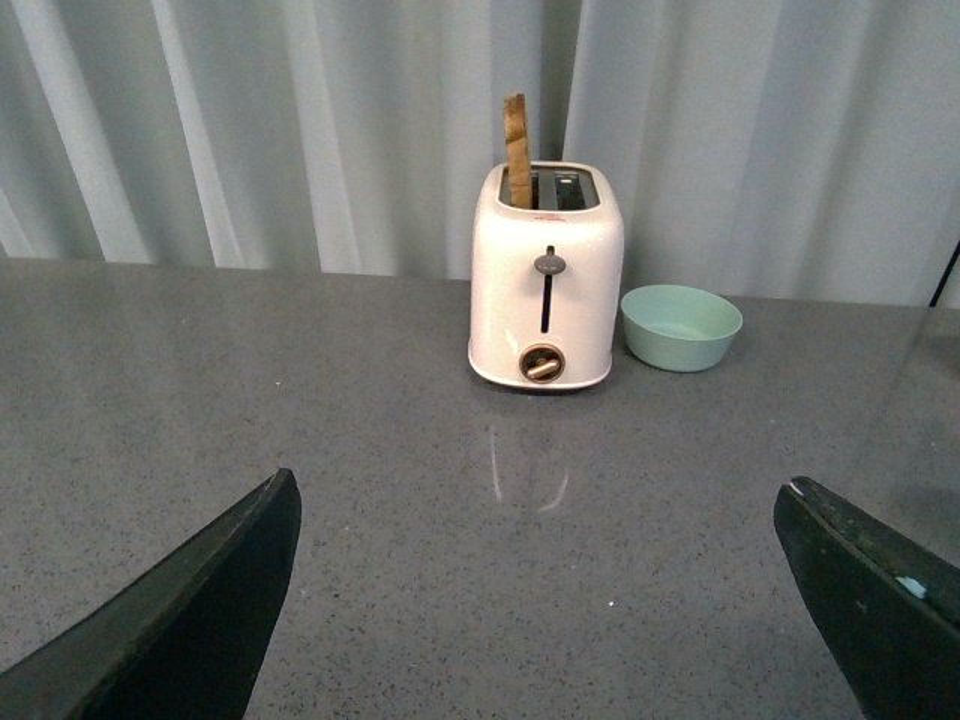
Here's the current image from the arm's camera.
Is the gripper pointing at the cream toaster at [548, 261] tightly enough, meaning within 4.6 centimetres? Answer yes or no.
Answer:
No
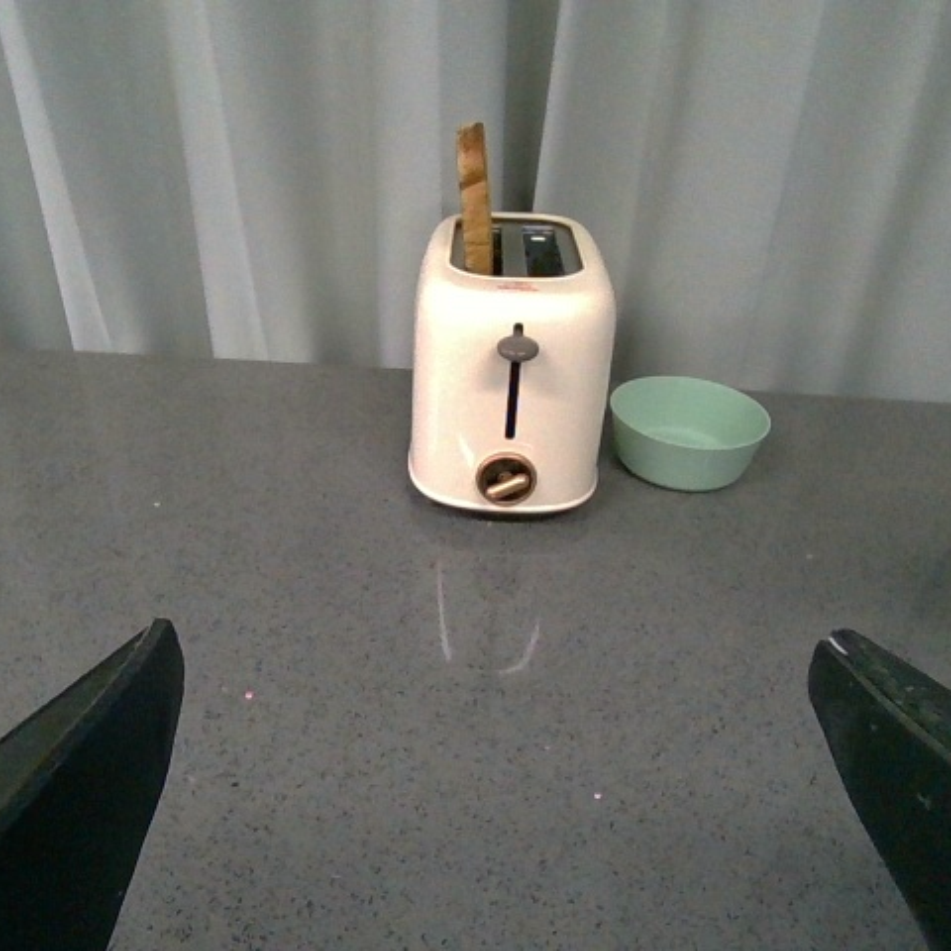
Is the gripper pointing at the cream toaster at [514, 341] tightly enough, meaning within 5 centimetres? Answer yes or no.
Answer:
No
